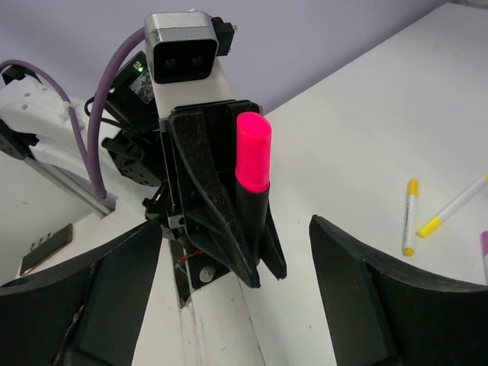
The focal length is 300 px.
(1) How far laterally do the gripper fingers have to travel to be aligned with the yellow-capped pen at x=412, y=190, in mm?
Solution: 250 millimeters to the right, more or less.
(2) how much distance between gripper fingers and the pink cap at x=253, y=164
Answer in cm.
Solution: That's about 3.1 centimeters.
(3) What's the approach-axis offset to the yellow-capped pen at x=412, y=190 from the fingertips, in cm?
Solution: Roughly 19.2 centimeters.
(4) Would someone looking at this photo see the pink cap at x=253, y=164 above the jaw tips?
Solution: Yes.
